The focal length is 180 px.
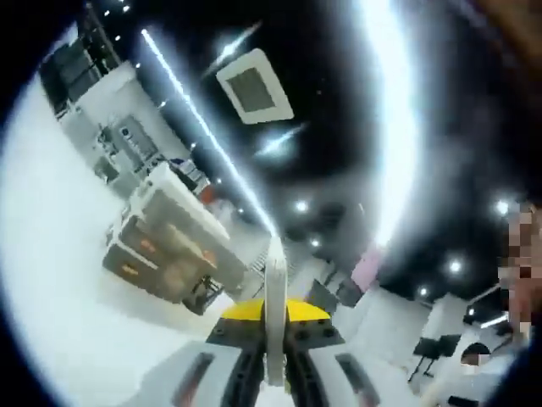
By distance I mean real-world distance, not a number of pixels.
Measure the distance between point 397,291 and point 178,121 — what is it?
720.4cm

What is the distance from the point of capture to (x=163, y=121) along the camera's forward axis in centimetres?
371.4

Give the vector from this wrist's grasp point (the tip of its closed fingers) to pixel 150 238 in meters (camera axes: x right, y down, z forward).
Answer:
(-0.235, -0.005, 0.157)

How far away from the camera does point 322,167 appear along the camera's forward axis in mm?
2715

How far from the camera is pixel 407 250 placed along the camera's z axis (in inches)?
109.22

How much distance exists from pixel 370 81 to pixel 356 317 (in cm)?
460.1

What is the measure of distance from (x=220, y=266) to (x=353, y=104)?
7.301ft

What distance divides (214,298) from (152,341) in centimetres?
29.9

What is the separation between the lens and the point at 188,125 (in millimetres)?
3628

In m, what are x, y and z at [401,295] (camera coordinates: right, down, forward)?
(3.310, 2.087, 3.434)

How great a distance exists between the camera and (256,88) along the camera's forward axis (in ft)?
5.556

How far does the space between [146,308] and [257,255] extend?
484.6 centimetres

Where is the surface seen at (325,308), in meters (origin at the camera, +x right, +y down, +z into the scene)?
(0.313, 0.569, 0.959)

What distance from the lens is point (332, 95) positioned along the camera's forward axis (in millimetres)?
1732

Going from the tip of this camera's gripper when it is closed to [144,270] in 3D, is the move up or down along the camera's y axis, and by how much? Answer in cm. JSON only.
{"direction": "down", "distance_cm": 6.3}

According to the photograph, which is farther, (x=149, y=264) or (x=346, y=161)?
(x=346, y=161)

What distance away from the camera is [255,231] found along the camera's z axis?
5.435 metres

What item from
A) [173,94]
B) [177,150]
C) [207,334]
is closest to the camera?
[207,334]

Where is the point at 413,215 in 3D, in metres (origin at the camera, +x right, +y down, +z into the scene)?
(2.250, 0.012, 2.253)

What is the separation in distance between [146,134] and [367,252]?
16.988ft

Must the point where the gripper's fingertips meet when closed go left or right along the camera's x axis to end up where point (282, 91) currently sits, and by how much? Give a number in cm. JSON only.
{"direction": "right", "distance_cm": 8.7}

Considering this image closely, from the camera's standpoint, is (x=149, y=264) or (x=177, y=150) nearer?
(x=149, y=264)

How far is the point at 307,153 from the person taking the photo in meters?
2.660

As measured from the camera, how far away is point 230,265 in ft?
1.086

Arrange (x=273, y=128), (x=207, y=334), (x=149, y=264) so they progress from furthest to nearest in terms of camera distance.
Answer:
(x=273, y=128) → (x=207, y=334) → (x=149, y=264)

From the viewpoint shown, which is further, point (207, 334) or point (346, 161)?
point (346, 161)

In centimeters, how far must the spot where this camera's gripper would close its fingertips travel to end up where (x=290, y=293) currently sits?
478.7
